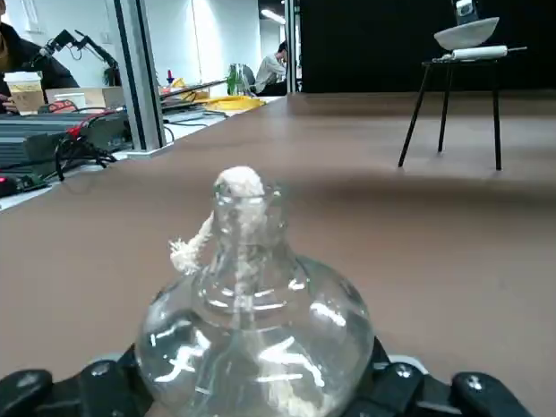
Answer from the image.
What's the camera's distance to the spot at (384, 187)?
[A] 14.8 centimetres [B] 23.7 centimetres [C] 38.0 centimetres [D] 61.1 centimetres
[C] 38.0 centimetres
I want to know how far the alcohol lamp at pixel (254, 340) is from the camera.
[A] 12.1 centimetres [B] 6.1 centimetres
[A] 12.1 centimetres
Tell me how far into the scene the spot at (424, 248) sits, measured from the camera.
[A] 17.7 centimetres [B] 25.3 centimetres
[B] 25.3 centimetres
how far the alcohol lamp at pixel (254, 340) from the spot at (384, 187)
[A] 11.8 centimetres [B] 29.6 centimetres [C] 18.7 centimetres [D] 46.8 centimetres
[B] 29.6 centimetres
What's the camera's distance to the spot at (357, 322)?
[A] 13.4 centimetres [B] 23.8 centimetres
[A] 13.4 centimetres
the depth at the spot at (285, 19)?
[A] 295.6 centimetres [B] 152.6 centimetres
[B] 152.6 centimetres
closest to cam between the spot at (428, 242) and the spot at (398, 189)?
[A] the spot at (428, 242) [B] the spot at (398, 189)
[A] the spot at (428, 242)
